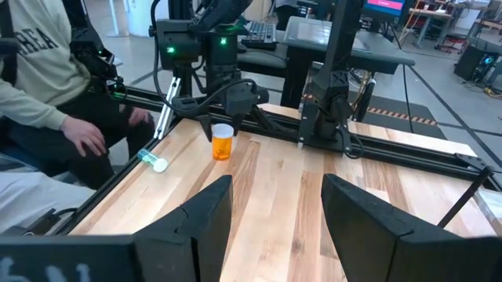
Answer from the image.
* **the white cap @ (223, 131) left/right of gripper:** left
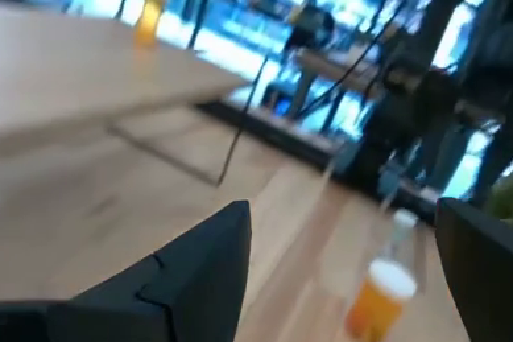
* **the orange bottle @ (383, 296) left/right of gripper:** right
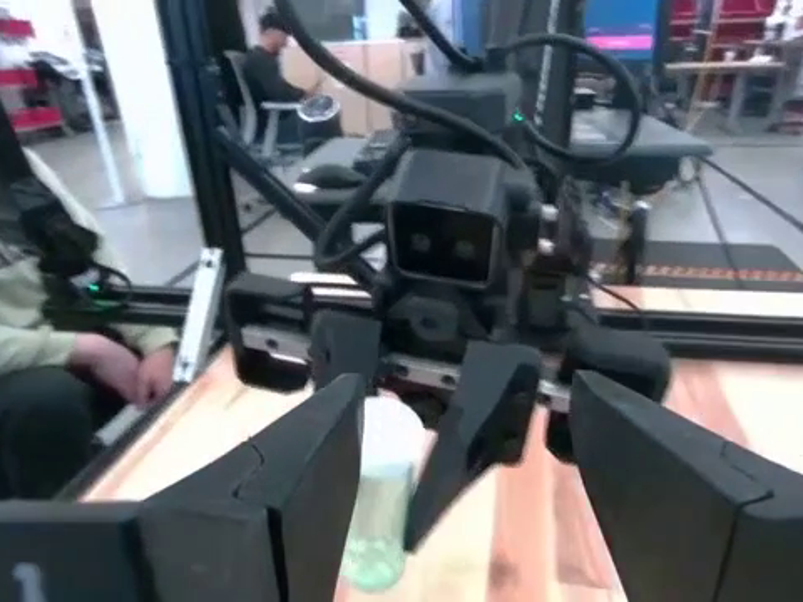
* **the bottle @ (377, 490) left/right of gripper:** left
